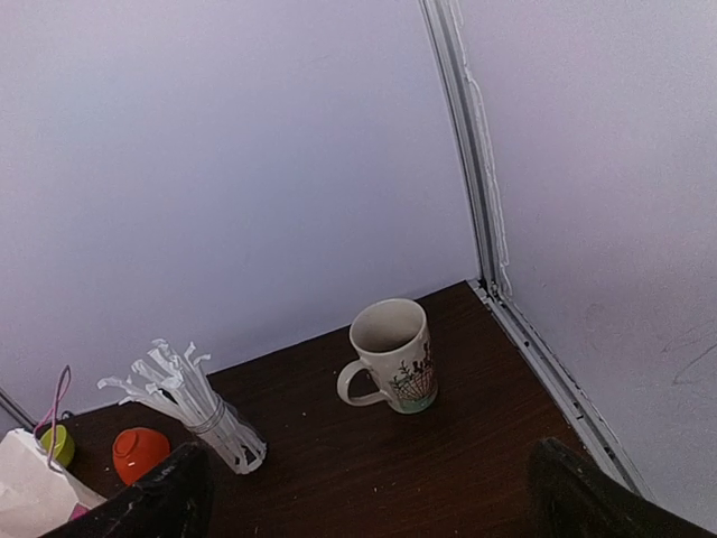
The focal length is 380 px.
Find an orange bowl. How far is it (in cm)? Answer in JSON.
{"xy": [140, 448], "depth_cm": 49.0}
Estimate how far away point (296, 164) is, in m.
0.533
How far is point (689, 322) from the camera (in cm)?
22.9
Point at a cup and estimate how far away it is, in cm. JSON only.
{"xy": [389, 336], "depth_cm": 47.0}
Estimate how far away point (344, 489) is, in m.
0.418
